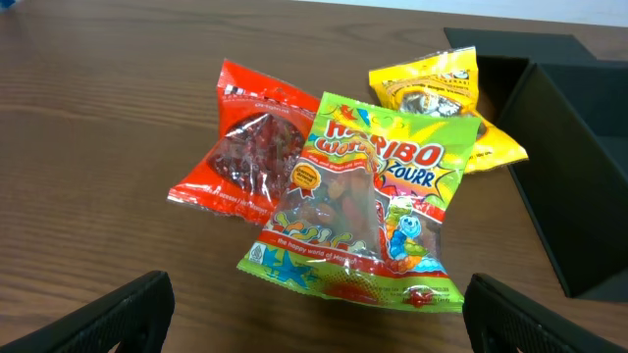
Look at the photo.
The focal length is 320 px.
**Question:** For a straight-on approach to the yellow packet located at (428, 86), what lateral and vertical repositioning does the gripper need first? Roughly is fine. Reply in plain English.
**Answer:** 4 in right and 1 in up to line up with the yellow packet located at (428, 86).

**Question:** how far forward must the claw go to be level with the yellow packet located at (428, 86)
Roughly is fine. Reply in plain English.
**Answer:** 10 in in the pointing direction.

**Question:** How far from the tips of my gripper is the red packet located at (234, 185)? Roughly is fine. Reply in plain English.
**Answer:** Estimated at 6 in.

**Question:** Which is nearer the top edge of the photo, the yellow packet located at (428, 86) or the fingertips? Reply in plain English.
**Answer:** The yellow packet located at (428, 86) is nearer the top of the photo than the fingertips.

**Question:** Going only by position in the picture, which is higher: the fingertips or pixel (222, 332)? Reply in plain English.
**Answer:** In the picture, the fingertips appear higher than pixel (222, 332).

